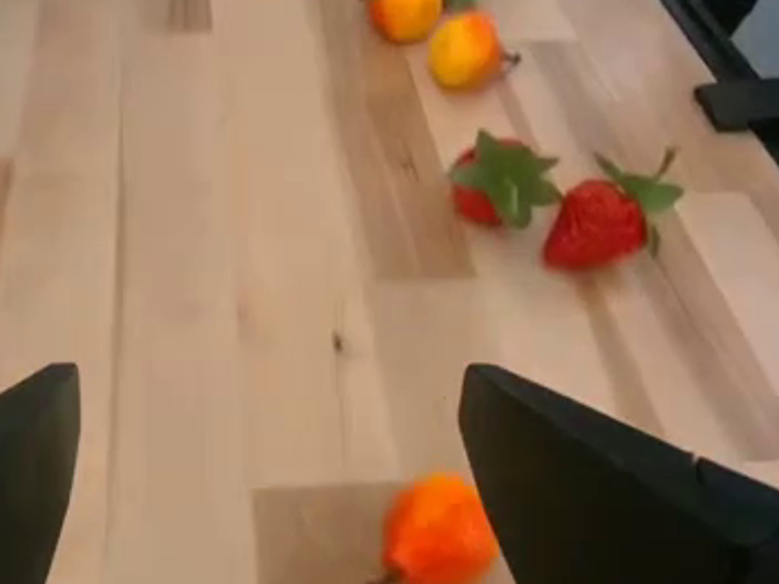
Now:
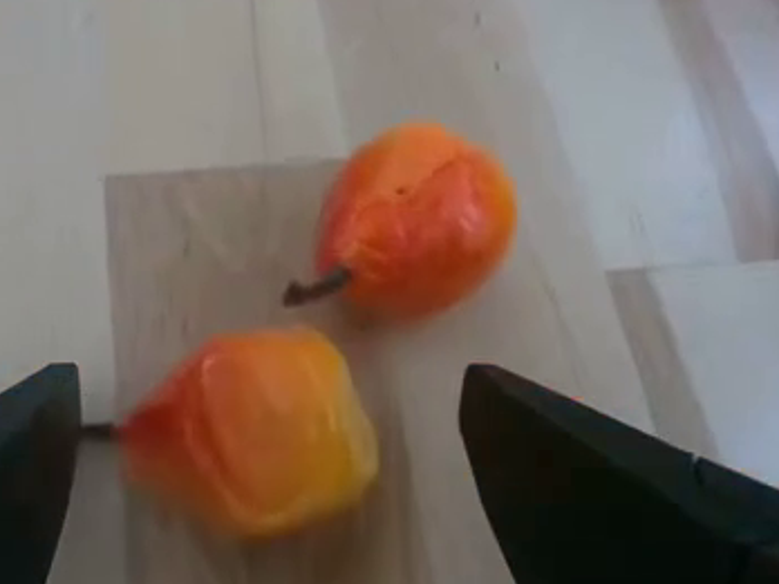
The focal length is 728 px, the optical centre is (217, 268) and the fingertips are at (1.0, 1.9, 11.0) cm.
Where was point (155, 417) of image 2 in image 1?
out of view
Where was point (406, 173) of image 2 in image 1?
[432, 511]
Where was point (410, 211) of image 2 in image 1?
[435, 535]
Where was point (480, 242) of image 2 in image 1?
[477, 554]
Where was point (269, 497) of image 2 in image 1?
out of view
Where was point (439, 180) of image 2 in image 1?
[451, 516]
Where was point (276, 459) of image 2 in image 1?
out of view
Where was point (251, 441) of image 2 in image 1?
out of view
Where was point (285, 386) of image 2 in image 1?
out of view
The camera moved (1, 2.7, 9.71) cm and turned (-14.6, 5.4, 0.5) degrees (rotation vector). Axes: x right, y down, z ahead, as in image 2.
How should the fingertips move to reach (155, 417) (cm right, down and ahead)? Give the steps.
Same point in image 1: out of view, so can't triangulate
Depth ≈ 10.3 cm
Right of the camera = (x − centre x) × depth / focal length = (155 − 217) × 10.3 / 728 = -0.9 cm
Down from the camera = (y − centre y) × depth / focal length = (417 − 268) × 10.3 / 728 = 2.1 cm
Offset = (right, down, depth) − fingertips = (-0.9, 2.1, 10.3) − (1.0, 1.9, 11.0) = (-1.9, 0.2, -0.7) cm
Between the fingers? yes
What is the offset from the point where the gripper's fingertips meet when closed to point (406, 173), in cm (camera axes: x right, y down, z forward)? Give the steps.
Same point in image 1: (432, 511)
Lens distortion: small
With the camera's turn undone = (432, 511) rotated by (14.6, -5.4, -0.5) degrees = (352, 312)
Disparity in y = 312 − 173 = 139 px
Pixels from centre = 312 − 268 = 44 px
Depth = (focal length × move down − pixels from centre × move ahead) / disparity = (728 × 2.7 − 44 × 9.71) / 139 = (1965.6 − 427.24) / 139 = 1538.36 / 139 = 11.1 cm
Right of the camera = (x − centre x) × depth / focal length = (406 − 217) × 11.1 / 728 = 2.9 cm
Down from the camera = (y − centre y) × depth / focal length = (173 − 268) × 11.1 / 728 = -1.4 cm
Offset = (right, down, depth) − fingertips = (2.9, -1.4, 11.1) − (1.0, 1.9, 11.0) = (1.9, -3.3, 0.1) cm
Between the fingers? no
